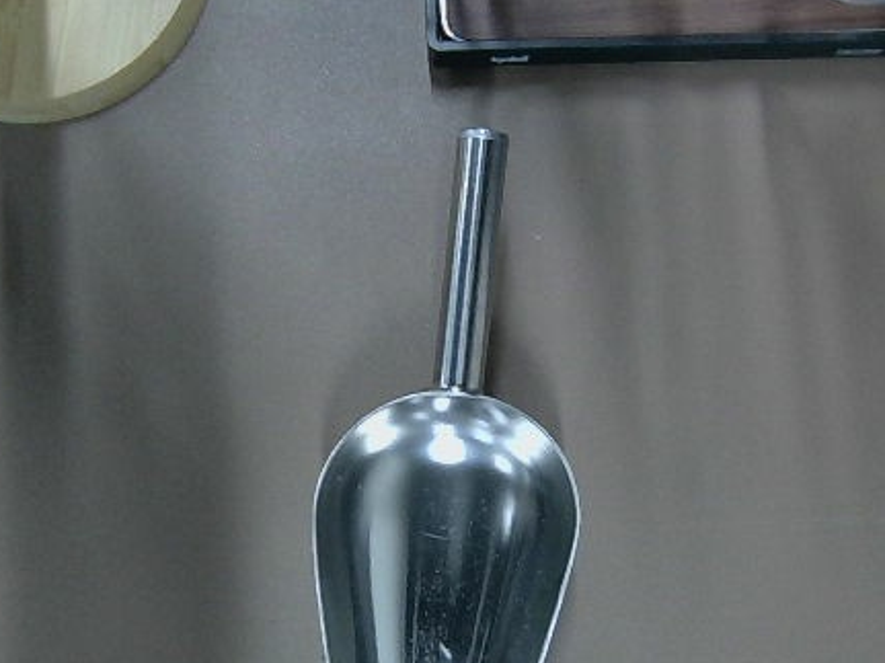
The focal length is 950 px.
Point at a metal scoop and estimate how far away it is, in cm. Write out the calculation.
Pixel: (446, 520)
Edge pixels: (341, 441), (553, 441)
Size in the image = 553 - 341 = 212 px
Physical size ≈ 7.7 cm
Depth = focal length * physical size / size in the image = 950 * 7.7 / 212 = 34.5 cm
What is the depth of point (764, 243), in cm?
39.8
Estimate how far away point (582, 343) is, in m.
0.392
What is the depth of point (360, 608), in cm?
36.0
